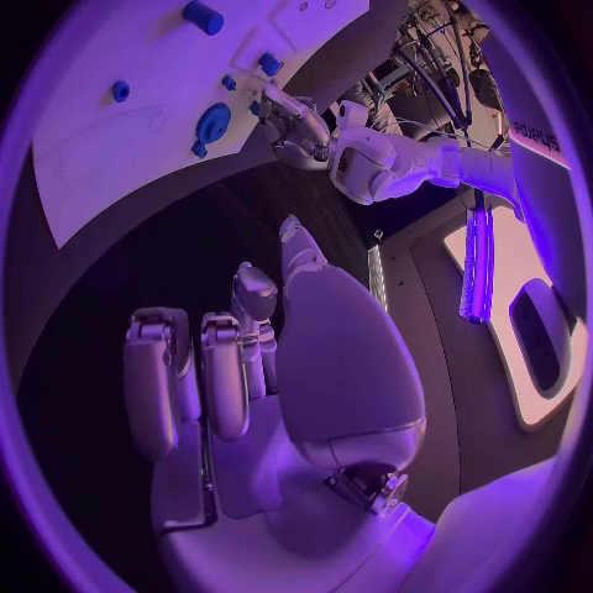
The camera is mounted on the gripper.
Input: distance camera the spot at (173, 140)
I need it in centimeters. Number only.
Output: 15.6
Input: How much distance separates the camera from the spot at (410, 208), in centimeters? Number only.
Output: 214.0
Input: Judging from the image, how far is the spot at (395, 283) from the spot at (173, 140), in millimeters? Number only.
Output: 2255
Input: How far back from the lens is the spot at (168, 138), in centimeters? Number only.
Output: 14.7
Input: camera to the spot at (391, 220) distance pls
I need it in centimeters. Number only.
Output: 230.5
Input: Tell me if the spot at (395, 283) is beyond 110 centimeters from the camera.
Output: Yes
